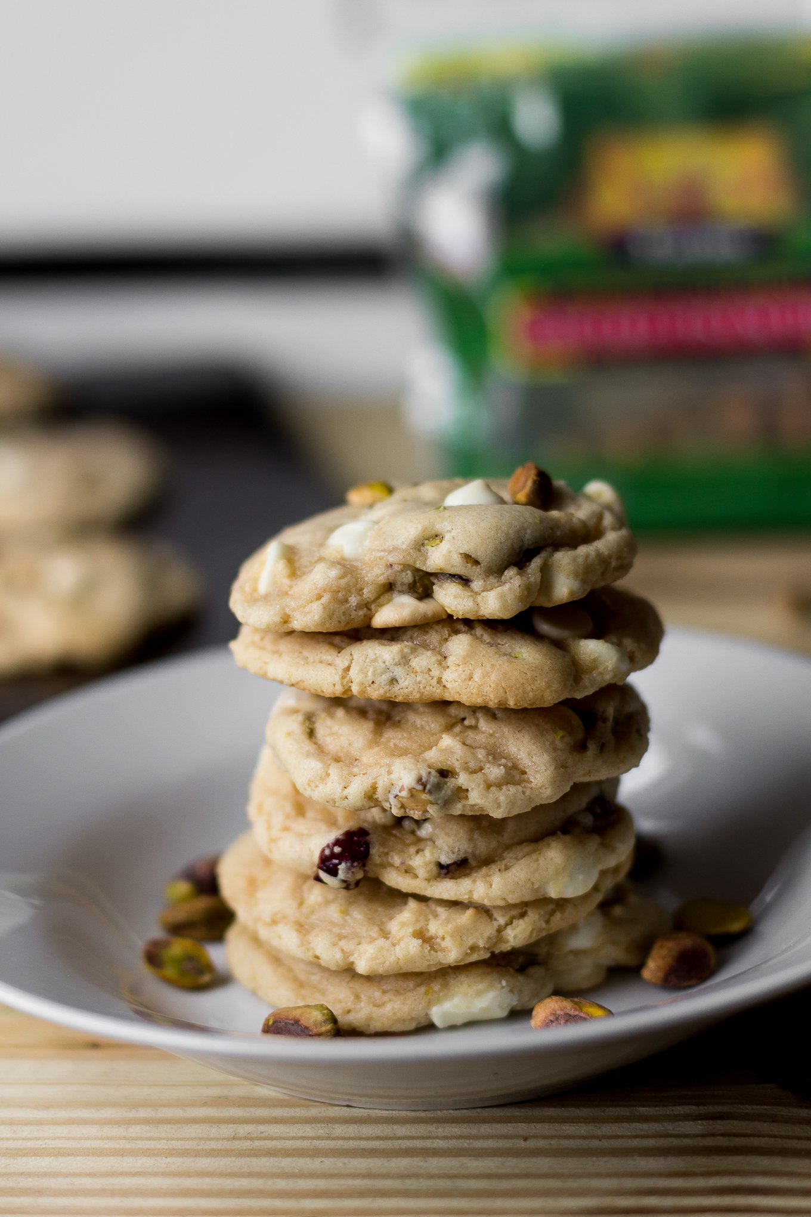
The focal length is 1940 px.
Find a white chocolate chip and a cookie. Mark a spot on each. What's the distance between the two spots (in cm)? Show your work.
White chocolate chip: pixel (473, 1007), depth ≈ 32.0 cm
Cookie: pixel (449, 981), depth ≈ 32.2 cm
Gap in the image plane ≈ 0.6 cm
Depth gap = 32.2 − 32.0 = 0.2 cm
Distance = √(gap in the image plane² + depth gap²) = √(0.6² + 0.2²) = 0.6 cm
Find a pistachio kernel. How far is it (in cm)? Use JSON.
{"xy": [566, 1012], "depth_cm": 31.3}
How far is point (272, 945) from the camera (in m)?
0.333
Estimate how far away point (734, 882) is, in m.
0.358
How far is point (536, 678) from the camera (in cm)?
30.6
